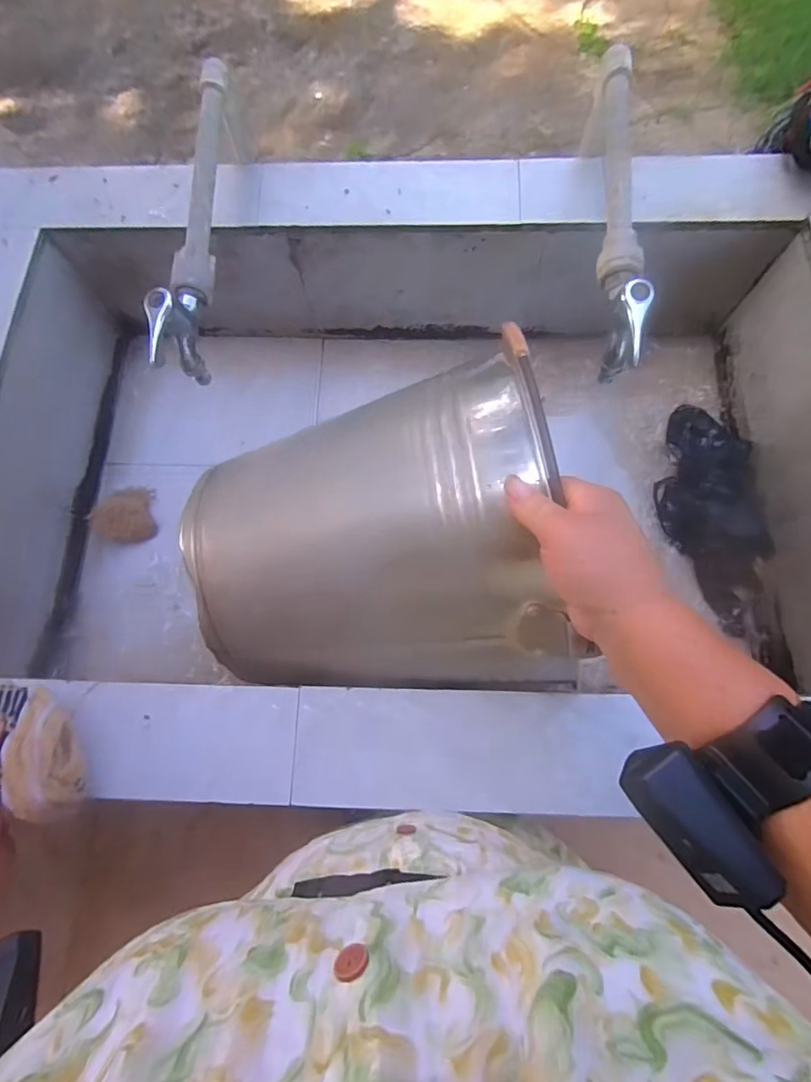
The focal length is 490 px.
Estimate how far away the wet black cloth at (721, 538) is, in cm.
61.6
